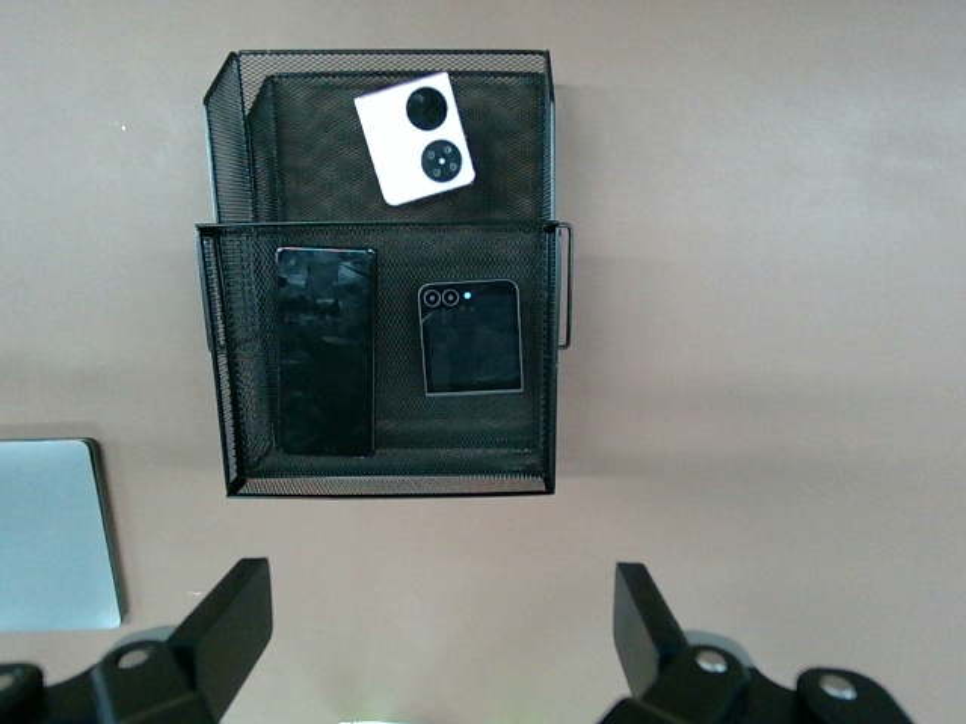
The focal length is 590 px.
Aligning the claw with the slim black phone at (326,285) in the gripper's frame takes 10.2 centimetres to the left and 8.6 centimetres up.
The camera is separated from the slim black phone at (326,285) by 42.2 centimetres.
